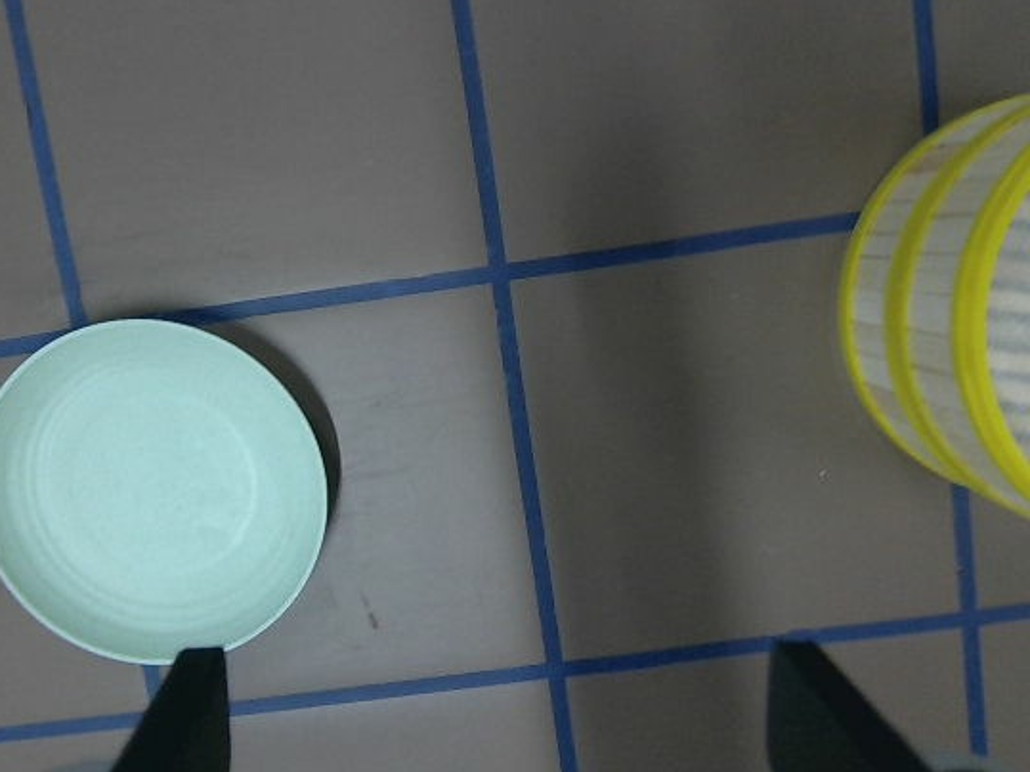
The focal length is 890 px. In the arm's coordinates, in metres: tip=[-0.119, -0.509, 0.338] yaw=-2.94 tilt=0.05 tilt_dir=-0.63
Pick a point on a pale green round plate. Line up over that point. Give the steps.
Pale green round plate: pixel (148, 474)
Spot straight below the gripper: (470, 401)
Error right in the image ≈ -0.190 m
Error up in the image ≈ -0.041 m
Image right, in the arm's axes = (cos(yaw), sin(yaw)) = (cos(-2.94), sin(-2.94)) = (-0.980, -0.200)
Image up, in the arm's axes = (-sin(yaw), cos(yaw)) = (0.200, -0.980)
Move = error right × image right + error up × image up = -0.190 × (-0.980, -0.200) + (-0.041) × (0.200, -0.980) = (0.178, 0.078) m
Target = tip + move = (-0.119, -0.509) + (0.178, 0.078) = (0.059, -0.431) m
Distance to move = √(0.178² + 0.078²) = 0.194 m
Lined up to begin with (within 0.02 m)? 0.194 ≥ 0.02, so no
